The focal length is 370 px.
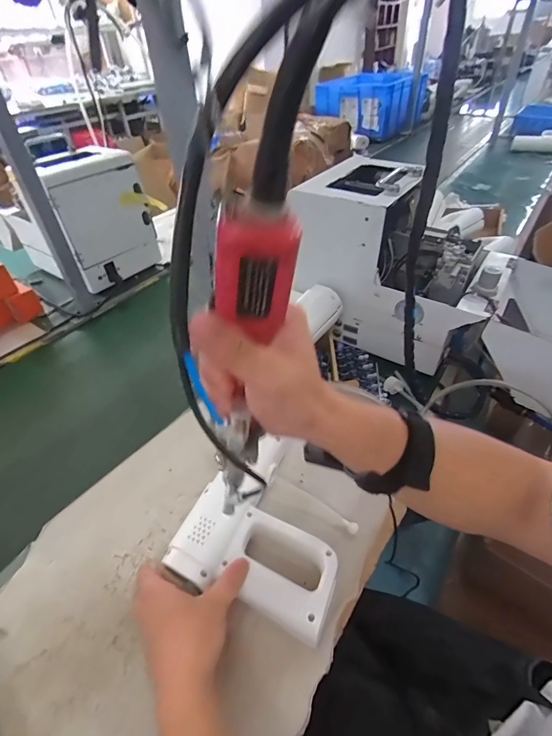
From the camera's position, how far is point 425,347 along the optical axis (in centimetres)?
61.8

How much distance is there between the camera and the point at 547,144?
1.780m

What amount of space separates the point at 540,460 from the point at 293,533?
25.4cm

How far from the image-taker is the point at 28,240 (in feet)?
3.246

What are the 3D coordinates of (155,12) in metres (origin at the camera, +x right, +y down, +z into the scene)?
(-0.112, -0.333, 0.347)

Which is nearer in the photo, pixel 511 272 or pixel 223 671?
pixel 223 671

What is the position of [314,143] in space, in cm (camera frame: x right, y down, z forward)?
(12.7, -74.6, 123.3)

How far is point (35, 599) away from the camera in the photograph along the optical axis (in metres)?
0.413

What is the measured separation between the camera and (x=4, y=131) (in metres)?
0.617

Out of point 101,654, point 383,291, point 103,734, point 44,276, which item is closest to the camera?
point 103,734

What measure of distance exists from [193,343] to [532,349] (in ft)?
1.702

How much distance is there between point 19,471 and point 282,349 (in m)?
0.793

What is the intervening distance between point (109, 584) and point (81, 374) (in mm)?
575

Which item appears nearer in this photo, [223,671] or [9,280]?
[223,671]

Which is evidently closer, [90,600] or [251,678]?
[251,678]

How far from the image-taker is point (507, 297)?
2.267 feet

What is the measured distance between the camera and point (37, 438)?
806 mm

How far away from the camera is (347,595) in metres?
0.421

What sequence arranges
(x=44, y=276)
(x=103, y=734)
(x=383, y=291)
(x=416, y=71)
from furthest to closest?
(x=416, y=71)
(x=44, y=276)
(x=383, y=291)
(x=103, y=734)

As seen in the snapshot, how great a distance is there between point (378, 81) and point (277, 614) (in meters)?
2.445

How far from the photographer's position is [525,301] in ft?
2.237

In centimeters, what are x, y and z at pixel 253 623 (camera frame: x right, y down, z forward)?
(-2.4, 27.7, 40.2)

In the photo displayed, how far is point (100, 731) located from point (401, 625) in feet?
1.299
